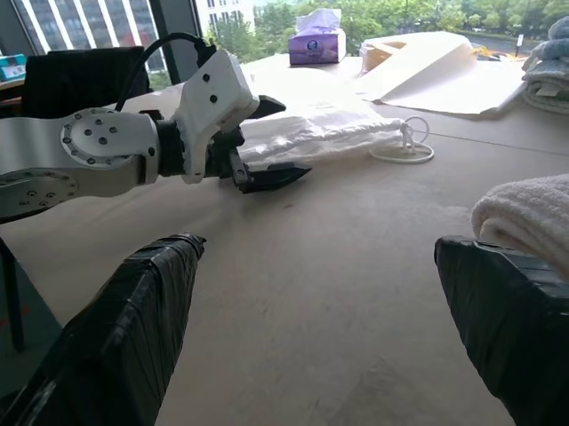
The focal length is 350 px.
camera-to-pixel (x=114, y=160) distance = 24.8 cm
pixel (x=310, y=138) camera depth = 36.5 cm
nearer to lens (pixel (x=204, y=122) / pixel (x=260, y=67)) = pixel (x=204, y=122)
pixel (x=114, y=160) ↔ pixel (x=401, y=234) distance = 20.9 cm
